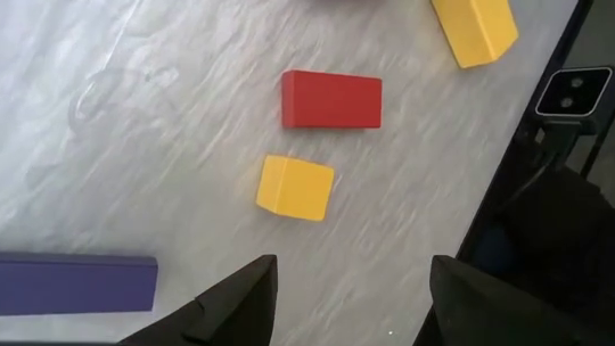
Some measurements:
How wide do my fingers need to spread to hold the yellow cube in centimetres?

4.0

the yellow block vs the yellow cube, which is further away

yellow block

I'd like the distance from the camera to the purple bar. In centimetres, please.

16.2

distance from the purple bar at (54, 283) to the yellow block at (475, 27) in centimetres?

27.7

